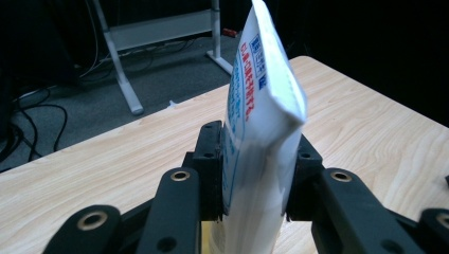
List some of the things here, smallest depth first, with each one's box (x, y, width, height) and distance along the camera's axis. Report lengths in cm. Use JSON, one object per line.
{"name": "black cable", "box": [16, 99, 22, 63], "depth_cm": 124.7}
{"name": "black cable", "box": [0, 123, 23, 39], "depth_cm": 126.1}
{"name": "white metal stand", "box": [93, 0, 139, 115], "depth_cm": 147.5}
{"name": "black cable", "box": [154, 38, 42, 18], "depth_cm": 205.2}

